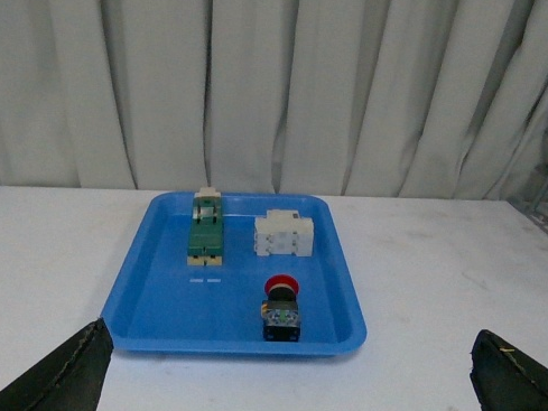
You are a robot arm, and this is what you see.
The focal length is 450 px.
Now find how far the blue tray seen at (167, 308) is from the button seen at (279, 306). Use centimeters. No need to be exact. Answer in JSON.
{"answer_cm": 13}
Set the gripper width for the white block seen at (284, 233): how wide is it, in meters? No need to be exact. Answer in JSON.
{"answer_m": 0.07}
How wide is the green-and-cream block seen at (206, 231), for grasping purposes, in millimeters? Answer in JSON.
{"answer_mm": 45}
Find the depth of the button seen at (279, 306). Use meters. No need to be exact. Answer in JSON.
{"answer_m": 0.46}
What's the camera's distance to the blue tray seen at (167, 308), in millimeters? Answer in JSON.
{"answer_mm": 501}
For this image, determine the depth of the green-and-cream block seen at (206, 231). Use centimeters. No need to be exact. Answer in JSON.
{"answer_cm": 58}
